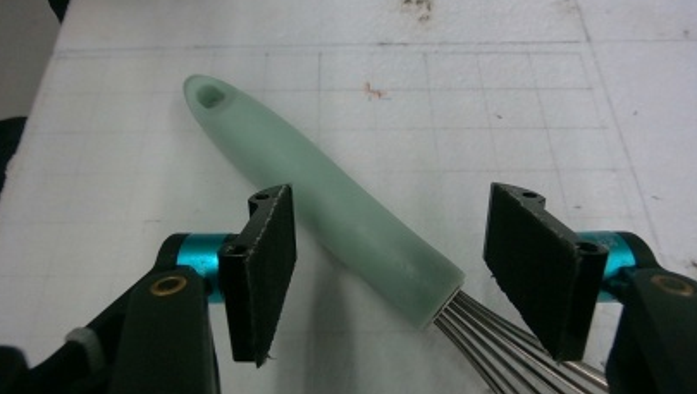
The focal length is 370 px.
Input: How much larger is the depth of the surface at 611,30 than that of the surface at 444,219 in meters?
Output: around 0.035 m
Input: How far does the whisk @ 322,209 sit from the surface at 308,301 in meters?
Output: around 0.032 m
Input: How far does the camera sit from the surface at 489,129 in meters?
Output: around 0.153 m
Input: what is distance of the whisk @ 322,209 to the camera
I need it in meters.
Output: around 0.125 m
